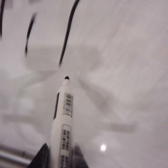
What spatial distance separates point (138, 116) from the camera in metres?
0.20

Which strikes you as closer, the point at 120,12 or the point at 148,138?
the point at 120,12

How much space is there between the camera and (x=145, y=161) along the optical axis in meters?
0.26

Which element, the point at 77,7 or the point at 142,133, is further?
the point at 142,133

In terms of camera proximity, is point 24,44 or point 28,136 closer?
point 24,44

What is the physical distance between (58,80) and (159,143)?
6.28 inches

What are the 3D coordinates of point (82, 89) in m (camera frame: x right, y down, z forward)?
(-0.002, 0.006, 0.191)

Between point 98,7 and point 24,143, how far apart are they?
9.33 inches

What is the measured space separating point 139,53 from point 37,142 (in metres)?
0.20

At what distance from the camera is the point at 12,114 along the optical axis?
23.2cm

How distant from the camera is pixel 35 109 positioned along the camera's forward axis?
0.721ft

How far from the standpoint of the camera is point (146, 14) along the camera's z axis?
0.14m

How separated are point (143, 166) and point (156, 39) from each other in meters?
0.21

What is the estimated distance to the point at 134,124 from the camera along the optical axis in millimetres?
213

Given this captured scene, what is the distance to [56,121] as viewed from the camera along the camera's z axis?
0.364 ft

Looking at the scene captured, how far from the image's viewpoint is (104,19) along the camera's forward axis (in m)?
0.14

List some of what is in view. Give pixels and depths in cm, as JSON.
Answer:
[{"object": "whiteboard", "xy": [138, 70], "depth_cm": 16.9}, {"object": "marker", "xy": [64, 118], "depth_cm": 11.3}]

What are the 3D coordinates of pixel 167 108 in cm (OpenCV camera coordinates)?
(9.3, 2.8, 19.2)
